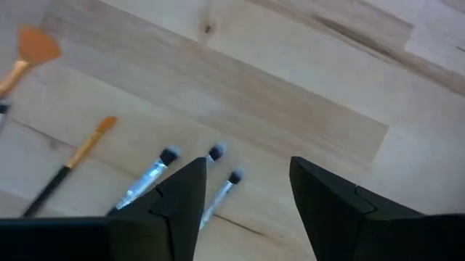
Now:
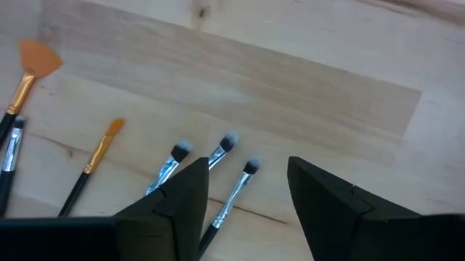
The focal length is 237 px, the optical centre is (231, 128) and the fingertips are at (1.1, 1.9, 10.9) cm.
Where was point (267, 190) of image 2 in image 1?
[247, 200]
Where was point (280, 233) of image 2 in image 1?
[254, 244]
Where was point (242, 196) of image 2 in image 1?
[222, 205]
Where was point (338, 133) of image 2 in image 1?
[315, 153]
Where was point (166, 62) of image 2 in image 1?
[167, 69]
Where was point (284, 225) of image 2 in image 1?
[259, 236]
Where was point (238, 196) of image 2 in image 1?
[219, 204]
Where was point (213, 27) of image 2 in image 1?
[217, 44]
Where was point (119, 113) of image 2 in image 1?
[112, 111]
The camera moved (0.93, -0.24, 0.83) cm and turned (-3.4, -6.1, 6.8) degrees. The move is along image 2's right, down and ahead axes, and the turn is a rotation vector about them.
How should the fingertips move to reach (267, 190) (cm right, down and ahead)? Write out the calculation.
In image 1: (247, 200)
Lens distortion: small
Corrected for the turn = (247, 200) rotated by (3.4, 6.1, -6.8) degrees = (280, 182)
Shift in x = 280 − 267 = 13 px
Pixels from centre = 280 − 231 = 49 px
Depth = (focal length × move right − pixels from centre × move ahead) ÷ shift = (237 × 0.93 − 49 × 0.83) ÷ 13 = (220.41 − 40.67) ÷ 13 = 179.74 ÷ 13 = 13.8 cm
Right of the camera = (x − centre x) × depth ÷ focal length = (267 − 231) × 13.8 ÷ 237 = 2.1 cm
Down from the camera = (y − centre y) × depth ÷ focal length = (190 − 128) × 13.8 ÷ 237 = 3.6 cm
Offset = (right, down, depth) − fingertips = (2.1, 3.6, 13.8) − (1.1, 1.9, 10.9) = (1.0, 1.7, 2.9) cm
Between the fingers? no
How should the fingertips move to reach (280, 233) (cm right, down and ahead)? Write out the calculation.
In image 1: (254, 244)
Lens distortion: small
Corrected for the turn = (254, 244) rotated by (3.4, 6.1, -6.8) degrees = (292, 224)
Shift in x = 292 − 280 = 12 px
Pixels from centre = 292 − 231 = 61 px
Depth = (focal length × move right − pixels from centre × move ahead) ÷ shift = (237 × 0.93 − 61 × 0.83) ÷ 12 = (220.41 − 50.63) ÷ 12 = 169.78 ÷ 12 = 14.1 cm
Right of the camera = (x − centre x) × depth ÷ focal length = (280 − 231) × 14.1 ÷ 237 = 2.9 cm
Down from the camera = (y − centre y) × depth ÷ focal length = (233 − 128) × 14.1 ÷ 237 = 6.2 cm
Offset = (right, down, depth) − fingertips = (2.9, 6.2, 14.1) − (1.1, 1.9, 10.9) = (1.8, 4.3, 3.2) cm
Between the fingers? no
